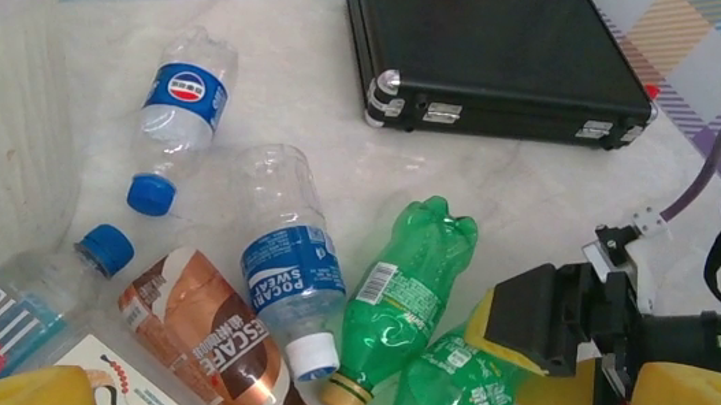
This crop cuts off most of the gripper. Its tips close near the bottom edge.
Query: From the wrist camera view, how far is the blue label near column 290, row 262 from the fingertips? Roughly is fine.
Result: roughly 25 cm
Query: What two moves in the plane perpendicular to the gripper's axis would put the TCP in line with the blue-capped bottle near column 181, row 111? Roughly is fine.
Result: left 13 cm / down 5 cm
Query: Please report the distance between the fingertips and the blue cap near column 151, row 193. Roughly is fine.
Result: roughly 32 cm
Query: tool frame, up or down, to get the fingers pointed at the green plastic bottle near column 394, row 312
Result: down
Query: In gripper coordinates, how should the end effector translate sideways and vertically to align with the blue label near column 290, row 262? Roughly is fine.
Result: left 4 cm / down 11 cm
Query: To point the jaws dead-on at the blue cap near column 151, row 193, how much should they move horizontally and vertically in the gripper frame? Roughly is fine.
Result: left 14 cm / down 9 cm
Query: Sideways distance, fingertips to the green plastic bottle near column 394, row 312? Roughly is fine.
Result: right 2 cm
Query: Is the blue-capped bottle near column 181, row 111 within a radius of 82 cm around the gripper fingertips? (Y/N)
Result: Y
